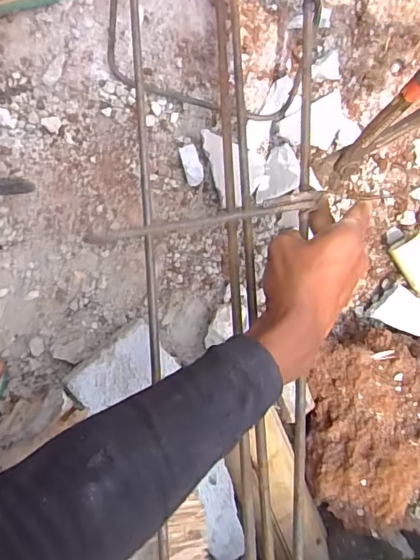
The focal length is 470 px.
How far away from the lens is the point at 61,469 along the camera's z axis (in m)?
0.26

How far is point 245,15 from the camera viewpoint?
0.49 meters

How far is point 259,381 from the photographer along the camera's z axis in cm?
29.8

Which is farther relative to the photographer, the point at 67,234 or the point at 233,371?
the point at 67,234

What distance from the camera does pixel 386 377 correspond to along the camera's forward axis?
46.5 centimetres

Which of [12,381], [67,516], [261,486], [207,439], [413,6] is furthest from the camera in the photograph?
[413,6]

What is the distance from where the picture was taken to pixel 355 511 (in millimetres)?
446

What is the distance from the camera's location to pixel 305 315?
1.029ft

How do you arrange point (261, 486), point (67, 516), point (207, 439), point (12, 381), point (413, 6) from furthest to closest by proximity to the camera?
1. point (413, 6)
2. point (12, 381)
3. point (261, 486)
4. point (207, 439)
5. point (67, 516)

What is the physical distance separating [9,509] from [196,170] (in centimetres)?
34.0

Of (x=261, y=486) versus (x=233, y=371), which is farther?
(x=261, y=486)

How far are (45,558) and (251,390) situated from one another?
13.9cm

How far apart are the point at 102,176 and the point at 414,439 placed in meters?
0.40

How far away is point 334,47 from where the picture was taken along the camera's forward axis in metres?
0.50

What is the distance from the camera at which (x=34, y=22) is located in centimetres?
47.9

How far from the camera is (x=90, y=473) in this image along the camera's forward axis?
0.26 m

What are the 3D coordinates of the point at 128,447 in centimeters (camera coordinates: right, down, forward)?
(-4.5, 9.2, 26.5)

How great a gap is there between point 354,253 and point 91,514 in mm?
235

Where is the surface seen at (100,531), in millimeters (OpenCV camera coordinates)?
(-55, 126, 245)

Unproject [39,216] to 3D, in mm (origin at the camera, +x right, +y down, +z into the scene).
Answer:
(-175, -66, 482)

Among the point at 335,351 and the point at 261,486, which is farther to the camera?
the point at 335,351

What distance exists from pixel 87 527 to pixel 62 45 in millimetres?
448

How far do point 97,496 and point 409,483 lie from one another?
313 mm
